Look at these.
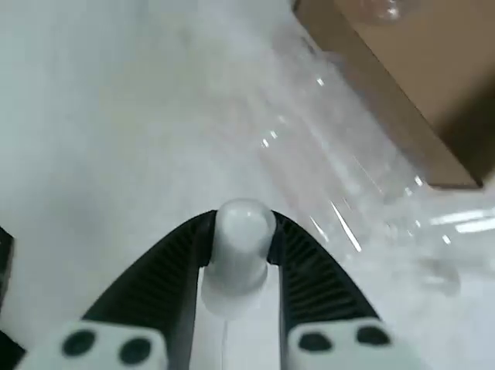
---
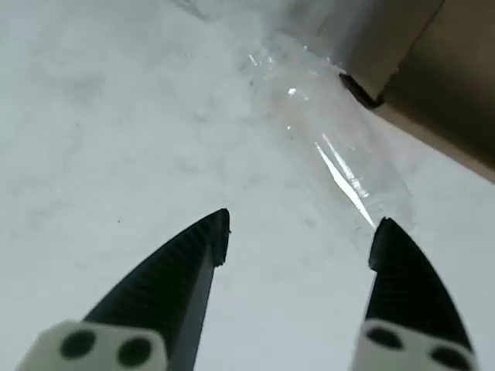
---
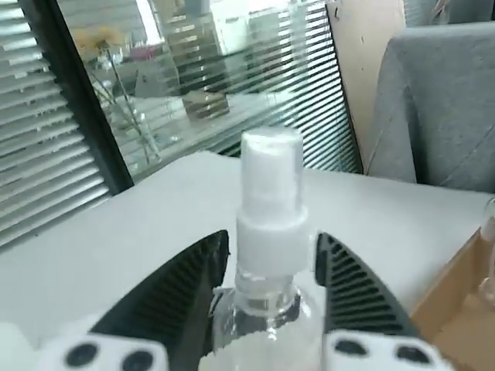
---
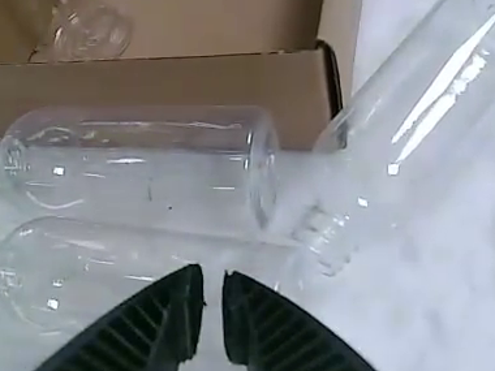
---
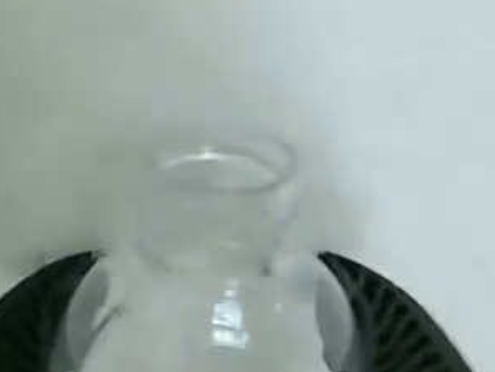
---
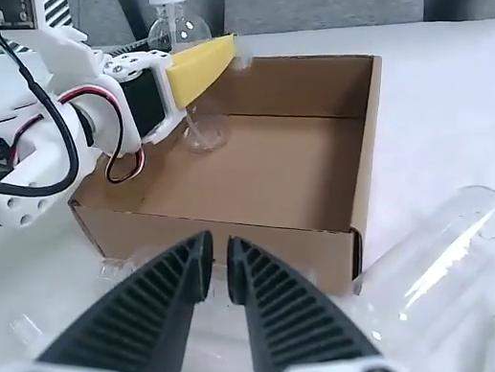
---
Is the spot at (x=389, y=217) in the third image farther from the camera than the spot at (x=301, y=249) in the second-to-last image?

Yes.

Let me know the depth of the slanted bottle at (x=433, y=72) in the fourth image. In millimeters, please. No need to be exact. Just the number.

235

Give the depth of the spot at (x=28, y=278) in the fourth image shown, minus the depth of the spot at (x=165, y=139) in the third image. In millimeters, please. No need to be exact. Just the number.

-617

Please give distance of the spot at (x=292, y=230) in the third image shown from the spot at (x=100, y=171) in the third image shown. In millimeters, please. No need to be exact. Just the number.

693

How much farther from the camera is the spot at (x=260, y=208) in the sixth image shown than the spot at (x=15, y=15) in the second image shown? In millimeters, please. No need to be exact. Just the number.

130

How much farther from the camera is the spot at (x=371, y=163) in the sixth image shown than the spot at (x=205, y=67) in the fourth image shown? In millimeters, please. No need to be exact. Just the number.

40

